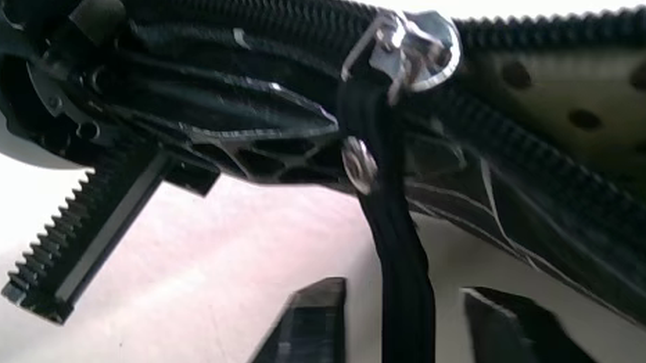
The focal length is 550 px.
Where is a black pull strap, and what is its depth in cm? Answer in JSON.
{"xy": [402, 327], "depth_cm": 8.4}
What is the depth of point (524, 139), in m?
0.064
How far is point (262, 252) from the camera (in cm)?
19.7
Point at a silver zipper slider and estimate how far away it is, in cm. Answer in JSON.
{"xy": [427, 36], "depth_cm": 6.2}
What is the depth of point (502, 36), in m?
0.060
